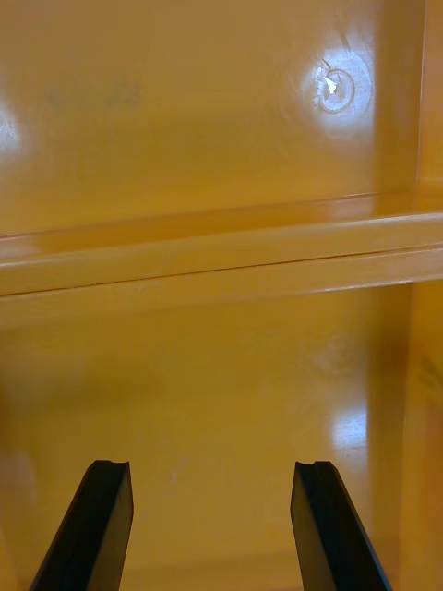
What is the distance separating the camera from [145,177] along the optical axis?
201 mm

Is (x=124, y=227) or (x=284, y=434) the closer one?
(x=124, y=227)

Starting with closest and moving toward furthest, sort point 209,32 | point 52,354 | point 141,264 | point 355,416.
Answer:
point 141,264 < point 209,32 < point 52,354 < point 355,416

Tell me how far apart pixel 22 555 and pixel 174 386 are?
188 mm

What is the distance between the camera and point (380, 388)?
247 millimetres

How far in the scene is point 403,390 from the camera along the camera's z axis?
0.817ft

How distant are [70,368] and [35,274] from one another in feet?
0.33

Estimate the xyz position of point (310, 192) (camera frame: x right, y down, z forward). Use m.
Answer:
(0.055, -0.059, 0.208)

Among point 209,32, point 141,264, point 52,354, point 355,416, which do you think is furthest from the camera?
point 355,416

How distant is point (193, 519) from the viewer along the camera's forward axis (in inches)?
10.64

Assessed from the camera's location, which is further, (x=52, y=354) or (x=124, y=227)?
(x=52, y=354)

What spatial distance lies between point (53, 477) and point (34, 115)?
234 mm

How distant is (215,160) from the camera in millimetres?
200

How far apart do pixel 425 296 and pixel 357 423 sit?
98 millimetres

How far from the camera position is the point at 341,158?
0.20 metres

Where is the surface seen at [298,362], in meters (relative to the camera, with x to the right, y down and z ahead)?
(0.055, 0.044, 0.238)

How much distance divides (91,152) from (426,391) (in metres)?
0.25

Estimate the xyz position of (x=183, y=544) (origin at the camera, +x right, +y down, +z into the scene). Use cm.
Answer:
(-2.3, 19.1, 27.7)

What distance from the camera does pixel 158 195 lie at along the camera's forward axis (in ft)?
0.67

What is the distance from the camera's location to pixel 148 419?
24.5 cm

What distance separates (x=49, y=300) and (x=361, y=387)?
7.96 inches

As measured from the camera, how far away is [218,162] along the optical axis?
201mm

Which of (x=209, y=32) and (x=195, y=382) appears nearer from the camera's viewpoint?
(x=209, y=32)
